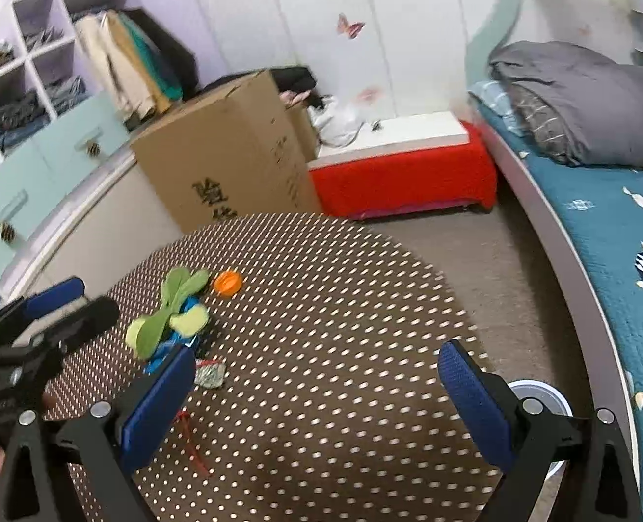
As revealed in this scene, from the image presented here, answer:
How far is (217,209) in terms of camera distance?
95.3 cm

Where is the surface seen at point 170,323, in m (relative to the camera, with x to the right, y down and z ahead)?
(-0.153, 0.063, 0.274)

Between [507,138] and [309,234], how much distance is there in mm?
958

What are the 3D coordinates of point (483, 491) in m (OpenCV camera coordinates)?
(0.097, 0.137, 0.120)

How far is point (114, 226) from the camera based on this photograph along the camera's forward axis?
771 millimetres

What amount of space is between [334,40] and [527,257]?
1.22 meters

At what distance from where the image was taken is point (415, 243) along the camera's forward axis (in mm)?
1235

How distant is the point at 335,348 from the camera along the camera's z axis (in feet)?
0.75

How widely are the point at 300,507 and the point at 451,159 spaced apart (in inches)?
46.81

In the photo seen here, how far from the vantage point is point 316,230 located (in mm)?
343

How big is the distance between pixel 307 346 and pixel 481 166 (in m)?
1.14

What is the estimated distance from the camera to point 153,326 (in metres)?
0.27

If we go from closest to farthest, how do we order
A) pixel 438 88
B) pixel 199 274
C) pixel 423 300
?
pixel 423 300
pixel 199 274
pixel 438 88

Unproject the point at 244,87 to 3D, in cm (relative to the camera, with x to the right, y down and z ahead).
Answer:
(-21.4, -48.6, 72.6)

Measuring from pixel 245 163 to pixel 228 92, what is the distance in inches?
8.43

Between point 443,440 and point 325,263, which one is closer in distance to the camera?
point 443,440

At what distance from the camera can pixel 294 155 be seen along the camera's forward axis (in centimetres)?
101.5

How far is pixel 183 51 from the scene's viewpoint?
99.9cm

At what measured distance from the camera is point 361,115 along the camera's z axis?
1308 mm

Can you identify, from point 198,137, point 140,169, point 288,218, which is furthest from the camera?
point 140,169

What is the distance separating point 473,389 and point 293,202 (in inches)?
36.32

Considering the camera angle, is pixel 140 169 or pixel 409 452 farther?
pixel 140 169

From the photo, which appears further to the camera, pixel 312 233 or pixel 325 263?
pixel 312 233
